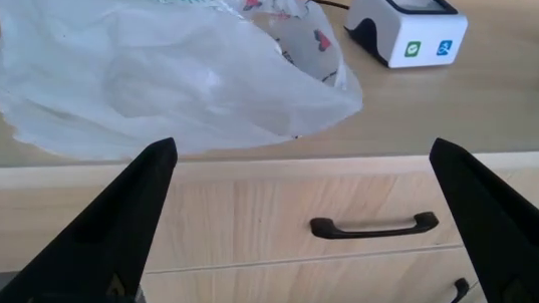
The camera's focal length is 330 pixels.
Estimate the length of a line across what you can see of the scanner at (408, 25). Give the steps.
Actual span ~ 13.4 cm
Opposite edges: (349, 6), (462, 43)
Apparent span = sqrt((462 - 349)**2 + (43 - 6)**2) = 119 px
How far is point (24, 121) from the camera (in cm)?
20.3
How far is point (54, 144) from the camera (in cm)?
19.8
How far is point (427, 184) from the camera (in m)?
0.277
